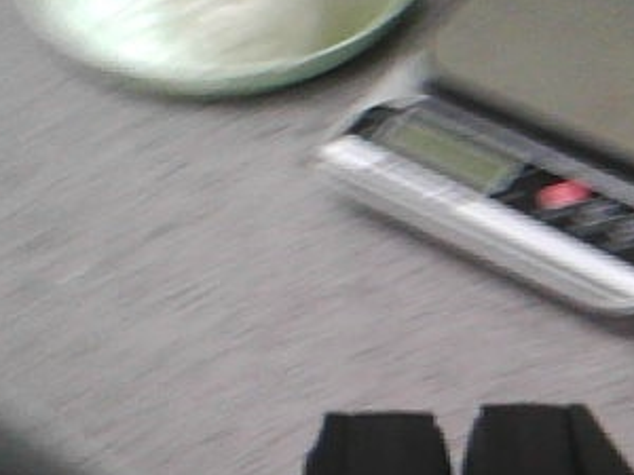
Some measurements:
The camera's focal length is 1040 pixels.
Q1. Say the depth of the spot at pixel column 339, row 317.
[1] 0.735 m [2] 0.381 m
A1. 2

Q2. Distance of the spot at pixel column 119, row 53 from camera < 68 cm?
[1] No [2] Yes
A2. 2

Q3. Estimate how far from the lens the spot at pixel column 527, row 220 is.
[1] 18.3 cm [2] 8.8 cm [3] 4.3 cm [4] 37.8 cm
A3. 4

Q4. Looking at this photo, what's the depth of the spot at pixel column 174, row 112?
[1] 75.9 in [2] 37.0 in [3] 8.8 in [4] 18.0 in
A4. 4

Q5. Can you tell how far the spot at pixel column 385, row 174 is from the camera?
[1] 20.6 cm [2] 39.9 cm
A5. 2

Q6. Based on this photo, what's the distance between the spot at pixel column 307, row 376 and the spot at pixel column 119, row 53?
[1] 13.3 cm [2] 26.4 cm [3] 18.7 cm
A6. 3

